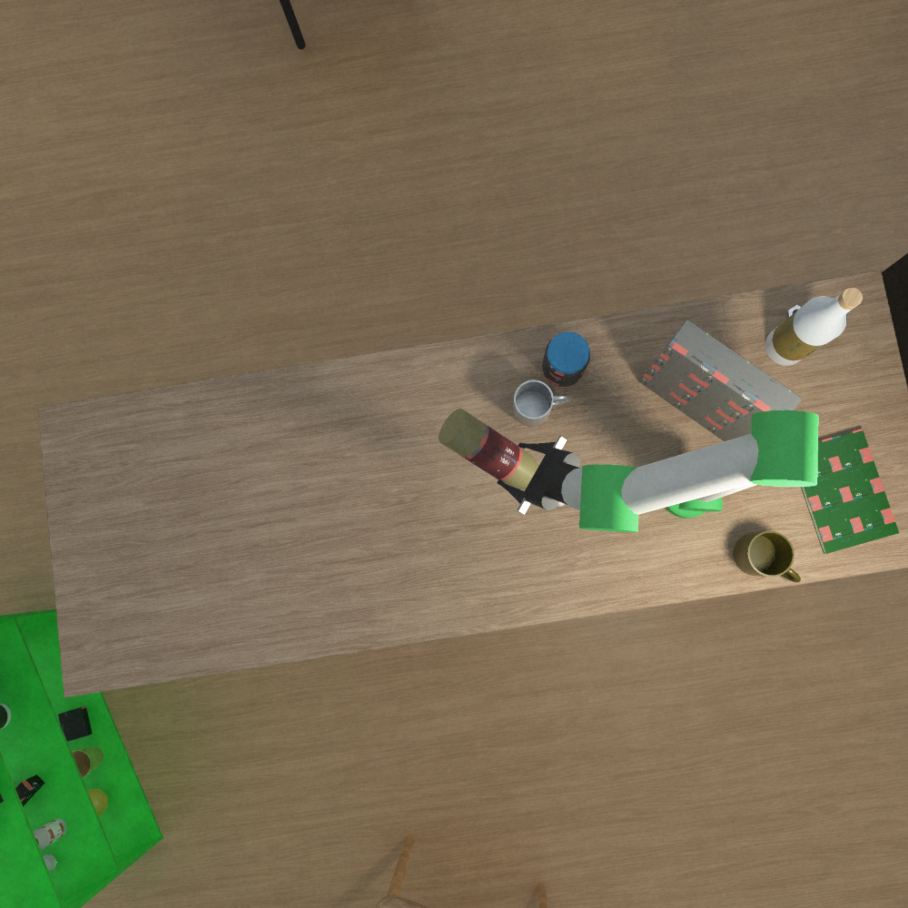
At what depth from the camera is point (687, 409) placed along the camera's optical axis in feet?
5.135

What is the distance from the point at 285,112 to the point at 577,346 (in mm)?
1619

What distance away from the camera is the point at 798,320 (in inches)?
56.48

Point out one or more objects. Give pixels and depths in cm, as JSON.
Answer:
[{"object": "mug", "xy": [536, 402], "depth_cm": 161.2}]

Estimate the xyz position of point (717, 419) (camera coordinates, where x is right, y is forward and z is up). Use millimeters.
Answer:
(463, 1498, 61)

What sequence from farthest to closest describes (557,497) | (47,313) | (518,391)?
(47,313)
(518,391)
(557,497)

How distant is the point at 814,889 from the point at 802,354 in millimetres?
1605

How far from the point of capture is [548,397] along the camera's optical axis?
1.570m

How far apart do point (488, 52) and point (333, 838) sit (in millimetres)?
2376

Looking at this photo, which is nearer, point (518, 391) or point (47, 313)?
point (518, 391)

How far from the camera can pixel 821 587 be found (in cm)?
240.0

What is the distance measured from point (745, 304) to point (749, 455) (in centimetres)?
74.8

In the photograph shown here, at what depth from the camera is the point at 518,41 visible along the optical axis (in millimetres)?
2645

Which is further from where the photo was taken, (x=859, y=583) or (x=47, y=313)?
(x=47, y=313)

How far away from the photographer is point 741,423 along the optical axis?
56.56 inches

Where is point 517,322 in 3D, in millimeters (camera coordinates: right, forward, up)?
(188, 2535, 390)

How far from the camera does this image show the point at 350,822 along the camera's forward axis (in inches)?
93.74

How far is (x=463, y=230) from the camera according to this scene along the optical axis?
2.578 metres
